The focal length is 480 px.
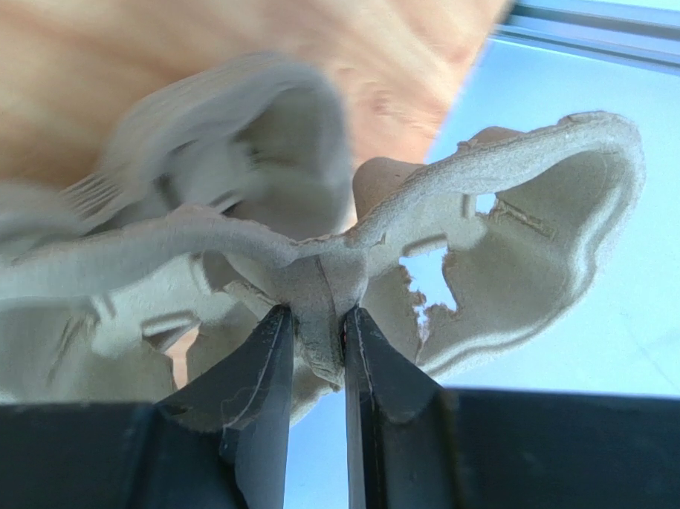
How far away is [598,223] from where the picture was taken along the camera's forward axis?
0.521 ft

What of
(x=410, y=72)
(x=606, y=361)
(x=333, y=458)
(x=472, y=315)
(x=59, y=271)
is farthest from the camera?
(x=333, y=458)

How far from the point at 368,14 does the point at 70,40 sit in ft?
0.531

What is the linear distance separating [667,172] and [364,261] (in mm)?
326

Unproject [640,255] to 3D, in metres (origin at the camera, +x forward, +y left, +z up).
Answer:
(0.360, -0.220, -0.001)

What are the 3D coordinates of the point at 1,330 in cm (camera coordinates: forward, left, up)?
(13.1, 9.6, -2.2)

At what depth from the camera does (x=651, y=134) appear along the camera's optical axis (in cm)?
36.7

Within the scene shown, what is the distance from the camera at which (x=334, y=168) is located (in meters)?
0.223

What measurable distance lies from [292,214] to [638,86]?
0.309 meters

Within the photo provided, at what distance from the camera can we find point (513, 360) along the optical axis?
39.5 centimetres

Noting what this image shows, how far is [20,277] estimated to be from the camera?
11.4cm

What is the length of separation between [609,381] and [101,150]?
1.202 ft

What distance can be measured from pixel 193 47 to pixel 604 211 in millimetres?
176

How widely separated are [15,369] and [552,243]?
17.9 cm

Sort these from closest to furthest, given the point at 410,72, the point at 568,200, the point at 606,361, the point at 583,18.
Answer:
the point at 568,200, the point at 410,72, the point at 606,361, the point at 583,18

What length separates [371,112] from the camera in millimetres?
312

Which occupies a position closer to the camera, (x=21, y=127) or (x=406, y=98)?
(x=21, y=127)

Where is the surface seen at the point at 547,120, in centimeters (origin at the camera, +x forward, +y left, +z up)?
(41.3, -17.4, 11.3)

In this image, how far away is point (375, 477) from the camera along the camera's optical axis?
0.056 meters

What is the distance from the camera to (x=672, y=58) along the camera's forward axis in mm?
357

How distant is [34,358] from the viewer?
0.144 m

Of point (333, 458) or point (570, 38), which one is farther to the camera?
point (333, 458)

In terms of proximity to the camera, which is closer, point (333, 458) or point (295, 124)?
point (295, 124)
